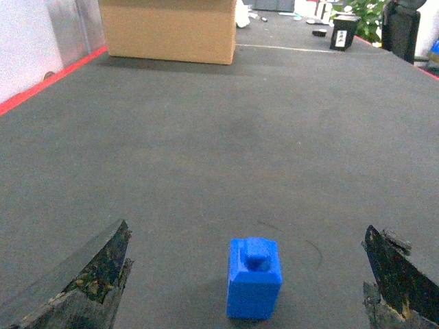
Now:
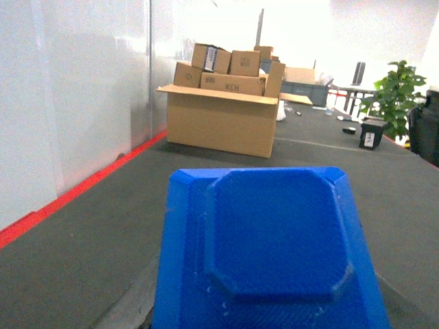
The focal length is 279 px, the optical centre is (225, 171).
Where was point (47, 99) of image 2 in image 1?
out of view
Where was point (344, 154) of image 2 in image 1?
[314, 56]
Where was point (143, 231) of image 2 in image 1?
[76, 152]
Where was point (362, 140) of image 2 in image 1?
[333, 39]
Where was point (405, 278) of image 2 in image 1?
[377, 170]
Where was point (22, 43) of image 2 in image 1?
out of view
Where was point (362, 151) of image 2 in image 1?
[333, 52]
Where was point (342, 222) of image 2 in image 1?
on the gripper
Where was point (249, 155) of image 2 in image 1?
[207, 63]
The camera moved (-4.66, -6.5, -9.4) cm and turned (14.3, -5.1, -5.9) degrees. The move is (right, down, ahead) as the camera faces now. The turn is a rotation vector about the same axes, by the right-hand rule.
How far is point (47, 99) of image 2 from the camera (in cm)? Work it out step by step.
Match in image 1: out of view, so can't triangulate
Depth by eye ≈ 64.6 cm
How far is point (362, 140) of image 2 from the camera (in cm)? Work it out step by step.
Match in image 1: (333, 39)
Lens distortion: small
Corrected for the turn = (333, 39) rotated by (-14.3, 5.1, 5.9) degrees = (362, 125)
Disparity in y = 125 − 140 = -15 px
Pixels from centre = 125 − 171 = -46 px
Depth = (focal length × move down − pixels from centre × move ahead) / disparity = (279 × (-6.5) − (-46) × (-9.4)) / (-15) = (-1813.5 − 432.4) / (-15) = -2245.9 / (-15) = 149.7 cm
